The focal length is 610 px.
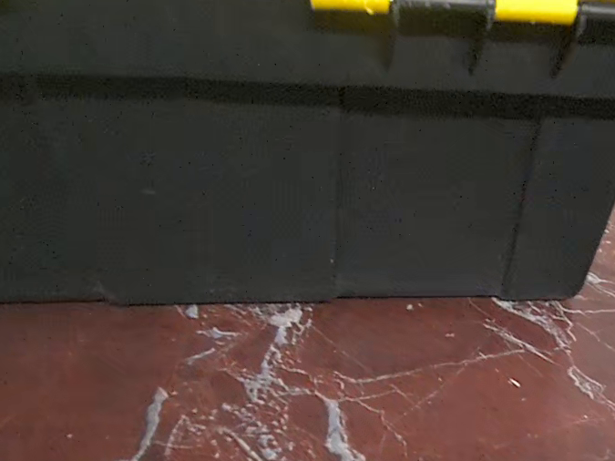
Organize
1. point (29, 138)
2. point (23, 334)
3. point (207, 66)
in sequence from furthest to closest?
point (23, 334) → point (29, 138) → point (207, 66)

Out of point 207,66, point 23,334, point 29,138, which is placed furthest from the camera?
point 23,334

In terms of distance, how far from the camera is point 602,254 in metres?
0.303

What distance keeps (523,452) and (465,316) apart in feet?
0.230

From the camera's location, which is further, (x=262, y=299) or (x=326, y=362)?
(x=262, y=299)

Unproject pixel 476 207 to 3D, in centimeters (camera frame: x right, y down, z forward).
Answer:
(6.7, -0.8, 23.4)

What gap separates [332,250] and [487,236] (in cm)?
6.4

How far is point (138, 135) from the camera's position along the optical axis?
0.215 meters

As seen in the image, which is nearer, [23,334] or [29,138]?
[29,138]

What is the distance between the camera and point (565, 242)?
248 millimetres

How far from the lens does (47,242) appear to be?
0.249 m

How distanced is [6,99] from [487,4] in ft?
0.478

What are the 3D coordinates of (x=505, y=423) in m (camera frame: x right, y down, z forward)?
(0.077, 0.070, 0.221)

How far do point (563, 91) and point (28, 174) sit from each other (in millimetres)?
179

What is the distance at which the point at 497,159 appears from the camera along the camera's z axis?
0.219 m

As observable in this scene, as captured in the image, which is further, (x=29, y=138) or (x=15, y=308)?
(x=15, y=308)

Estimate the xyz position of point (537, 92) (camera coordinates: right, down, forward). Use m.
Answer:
(0.076, -0.042, 0.197)

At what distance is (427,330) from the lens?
0.862ft

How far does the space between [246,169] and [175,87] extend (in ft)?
0.109

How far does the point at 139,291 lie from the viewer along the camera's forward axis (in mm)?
262

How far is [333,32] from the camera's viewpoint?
188 mm

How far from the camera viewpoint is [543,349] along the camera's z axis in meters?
0.251

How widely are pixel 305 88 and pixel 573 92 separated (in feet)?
0.285
